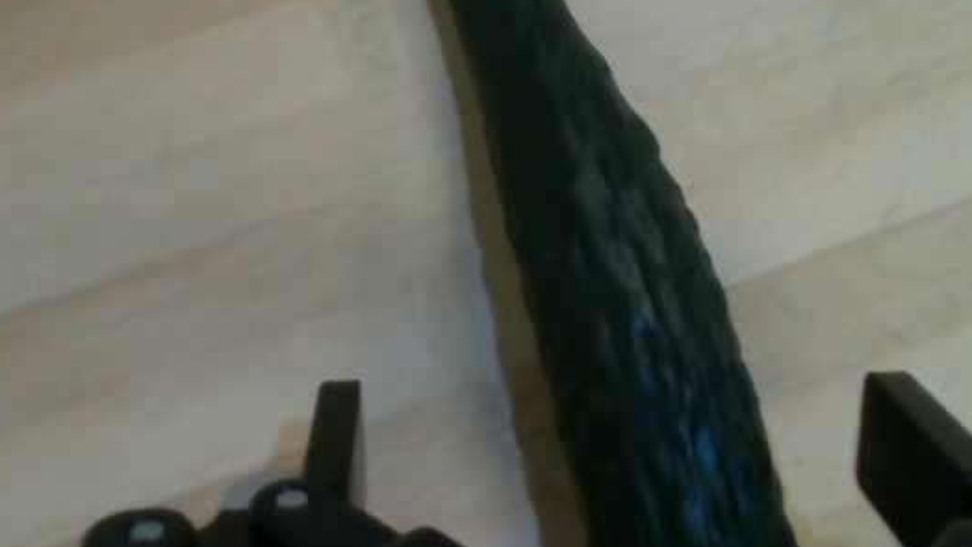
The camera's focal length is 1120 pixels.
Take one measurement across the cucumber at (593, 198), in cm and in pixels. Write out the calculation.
Physical size ≈ 3.3 cm
Edges: (506, 222), (670, 178)
Size in pixels = √((670 − 506)² + (222 − 178)²) = 170 px
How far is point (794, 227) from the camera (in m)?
0.245
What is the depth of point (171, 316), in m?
0.235
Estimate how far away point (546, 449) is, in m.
0.229
